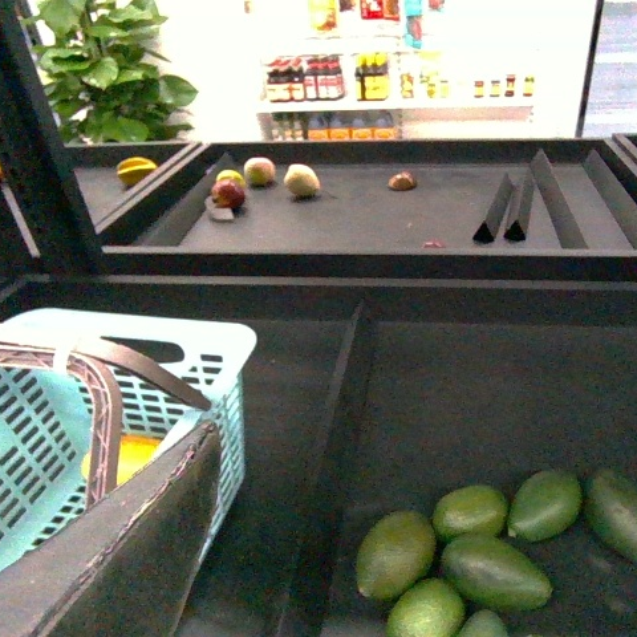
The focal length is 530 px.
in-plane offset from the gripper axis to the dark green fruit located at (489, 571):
0.08 meters to the right, 0.35 meters down
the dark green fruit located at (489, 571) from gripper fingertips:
0.42 meters
